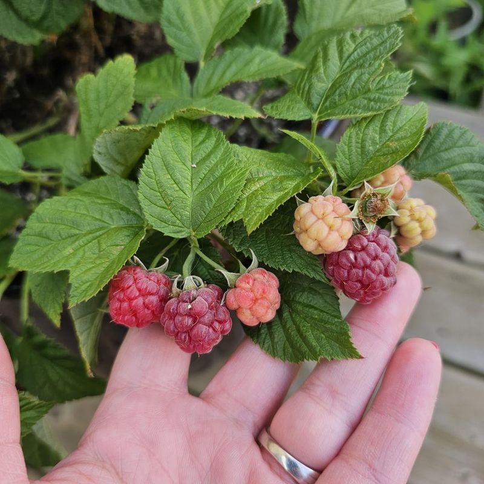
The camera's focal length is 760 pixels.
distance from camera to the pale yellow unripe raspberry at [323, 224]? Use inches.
8.0 in
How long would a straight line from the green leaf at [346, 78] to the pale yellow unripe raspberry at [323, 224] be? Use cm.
4.8 cm
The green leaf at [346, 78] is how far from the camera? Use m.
0.222 m
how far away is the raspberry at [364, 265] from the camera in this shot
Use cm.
20.9 cm
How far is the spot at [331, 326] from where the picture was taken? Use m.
0.222 m
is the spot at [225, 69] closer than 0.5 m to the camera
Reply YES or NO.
YES
